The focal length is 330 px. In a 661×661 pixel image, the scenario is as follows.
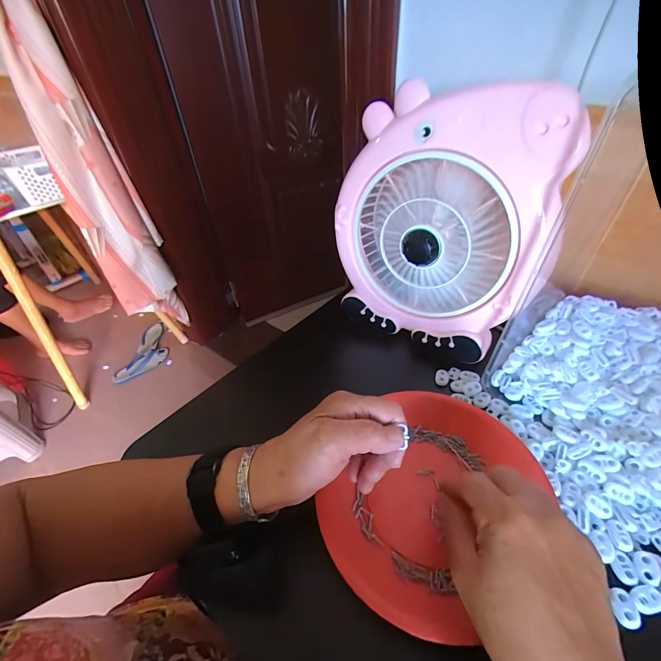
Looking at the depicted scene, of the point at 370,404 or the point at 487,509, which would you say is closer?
the point at 487,509

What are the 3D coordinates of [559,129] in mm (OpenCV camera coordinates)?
(186, -163, 270)

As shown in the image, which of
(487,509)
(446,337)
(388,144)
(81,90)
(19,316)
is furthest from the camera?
(19,316)

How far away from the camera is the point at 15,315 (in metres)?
1.308

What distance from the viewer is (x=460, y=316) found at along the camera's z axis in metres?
0.395

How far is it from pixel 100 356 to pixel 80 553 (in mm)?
1610

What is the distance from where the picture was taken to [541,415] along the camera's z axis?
0.353m

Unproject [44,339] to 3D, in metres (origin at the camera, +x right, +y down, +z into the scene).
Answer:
(-0.983, 0.030, 1.143)

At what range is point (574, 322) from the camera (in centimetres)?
38.2

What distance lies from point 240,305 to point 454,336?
4.439ft

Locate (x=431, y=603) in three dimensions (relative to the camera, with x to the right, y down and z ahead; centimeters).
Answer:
(7.3, 19.7, 24.0)

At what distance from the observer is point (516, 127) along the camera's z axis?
0.948ft

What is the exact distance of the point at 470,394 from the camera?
1.246 ft

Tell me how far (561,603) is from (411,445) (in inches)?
7.00

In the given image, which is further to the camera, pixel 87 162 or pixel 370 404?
pixel 87 162

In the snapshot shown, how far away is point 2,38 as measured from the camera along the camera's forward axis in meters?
0.741

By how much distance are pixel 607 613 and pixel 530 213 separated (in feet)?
0.963

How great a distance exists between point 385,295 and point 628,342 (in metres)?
0.269

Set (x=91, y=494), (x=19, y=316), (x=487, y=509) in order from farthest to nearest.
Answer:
1. (x=19, y=316)
2. (x=91, y=494)
3. (x=487, y=509)

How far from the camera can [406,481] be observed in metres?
0.316

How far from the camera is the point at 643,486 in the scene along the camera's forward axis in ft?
0.944

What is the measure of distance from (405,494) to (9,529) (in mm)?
315

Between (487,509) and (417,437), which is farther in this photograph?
(417,437)
